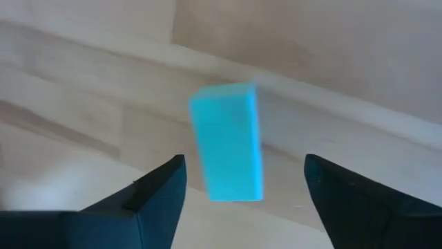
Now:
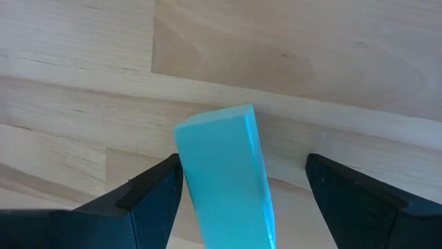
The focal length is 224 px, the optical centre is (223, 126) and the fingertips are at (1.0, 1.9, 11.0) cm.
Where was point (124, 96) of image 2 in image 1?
[144, 61]
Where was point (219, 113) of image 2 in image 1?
[227, 89]
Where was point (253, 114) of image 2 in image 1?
[255, 92]
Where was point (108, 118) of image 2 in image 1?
[128, 79]
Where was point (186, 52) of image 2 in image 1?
[202, 30]
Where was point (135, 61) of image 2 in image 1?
[156, 32]
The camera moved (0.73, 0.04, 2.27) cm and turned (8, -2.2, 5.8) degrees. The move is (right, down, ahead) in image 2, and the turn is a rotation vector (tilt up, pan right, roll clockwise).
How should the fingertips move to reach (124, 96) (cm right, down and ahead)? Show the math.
Match in image 1: (144, 61)
Lens distortion: small
Without the rotation = (144, 61) rotated by (-8, 2.2, -5.8) degrees = (151, 102)
Disparity in x = 151 - 124 = 27 px
Pixels from centre = 151 - 223 = -72 px
Depth = (focal length * move right - pixels from centre * move ahead) / disparity = (224 * 0.73 - (-72) * 2.27) / 27 = (163.52 - (-163.44)) / 27 = 326.96 / 27 = 12.1 cm
Right of the camera = (x - centre x) * depth / focal length = (124 - 223) * 12.1 / 224 = -5.3 cm
Down from the camera = (y - centre y) * depth / focal length = (96 - 126) * 12.1 / 224 = -1.6 cm
From the fingertips = (right, down, depth) - fingertips = (-5.3, -1.6, 12.1) - (1.0, 1.9, 11.0) = (-6.3, -3.5, 1.1) cm
Between the fingers? no
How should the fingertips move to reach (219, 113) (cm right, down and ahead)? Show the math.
Match in image 1: (227, 89)
Lens distortion: small
Without the rotation = (227, 89) rotated by (-8, 2.2, -5.8) degrees = (233, 120)
Disparity in x = 233 - 219 = 14 px
Pixels from centre = 233 - 223 = 10 px
Depth = (focal length * move right - pixels from centre * move ahead) / disparity = (224 * 0.73 - 10 * 2.27) / 14 = (163.52 - 22.7) / 14 = 140.82 / 14 = 10.1 cm
Right of the camera = (x - centre x) * depth / focal length = (219 - 223) * 10.1 / 224 = -0.2 cm
Down from the camera = (y - centre y) * depth / focal length = (113 - 126) * 10.1 / 224 = -0.6 cm
From the fingertips = (right, down, depth) - fingertips = (-0.2, -0.6, 10.1) - (1.0, 1.9, 11.0) = (-1.2, -2.5, -0.9) cm
Between the fingers? no
